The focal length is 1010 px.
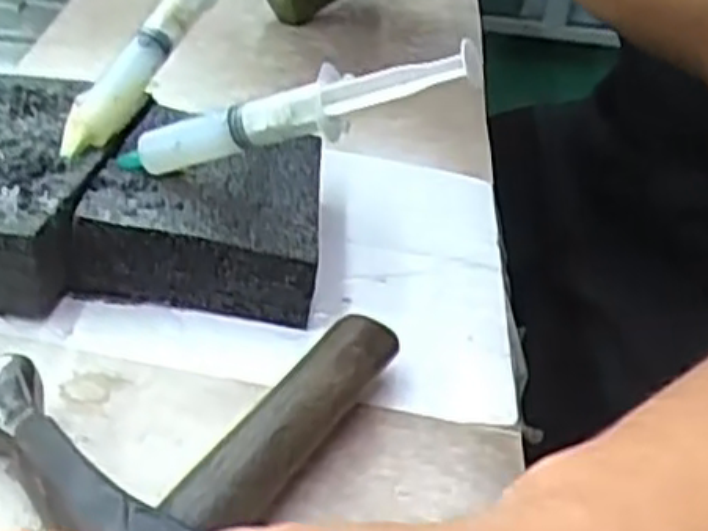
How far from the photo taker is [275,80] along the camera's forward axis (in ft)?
1.770

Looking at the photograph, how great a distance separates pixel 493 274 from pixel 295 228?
3.62 inches

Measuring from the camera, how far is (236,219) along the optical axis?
1.200ft

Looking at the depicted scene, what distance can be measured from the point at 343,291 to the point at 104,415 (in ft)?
0.356

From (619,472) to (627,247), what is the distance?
1.945ft

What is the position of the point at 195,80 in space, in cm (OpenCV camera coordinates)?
(-8.2, -9.5, 52.2)

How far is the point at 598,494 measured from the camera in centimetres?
19.9

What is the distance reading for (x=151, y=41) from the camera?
0.405 m

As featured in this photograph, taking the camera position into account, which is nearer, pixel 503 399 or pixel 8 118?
pixel 503 399

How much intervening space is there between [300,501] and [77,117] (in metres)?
0.178

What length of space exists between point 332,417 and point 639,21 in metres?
0.356

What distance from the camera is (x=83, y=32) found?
1.898 ft

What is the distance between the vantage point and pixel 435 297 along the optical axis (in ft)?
1.292

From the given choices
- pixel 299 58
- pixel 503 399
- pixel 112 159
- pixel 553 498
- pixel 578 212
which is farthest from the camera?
pixel 578 212

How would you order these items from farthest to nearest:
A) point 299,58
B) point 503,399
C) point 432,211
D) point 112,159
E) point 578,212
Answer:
point 578,212 → point 299,58 → point 432,211 → point 112,159 → point 503,399

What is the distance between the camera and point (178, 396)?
33.2 cm

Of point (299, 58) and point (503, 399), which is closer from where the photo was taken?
point (503, 399)

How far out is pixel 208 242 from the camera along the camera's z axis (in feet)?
1.157

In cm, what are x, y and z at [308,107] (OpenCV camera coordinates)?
(-1.6, -5.4, 34.4)

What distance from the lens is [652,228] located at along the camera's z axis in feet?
2.512

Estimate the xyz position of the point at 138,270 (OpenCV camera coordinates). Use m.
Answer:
(-0.077, 0.002, 0.362)

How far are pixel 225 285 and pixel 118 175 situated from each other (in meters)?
0.064

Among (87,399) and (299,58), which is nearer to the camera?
(87,399)
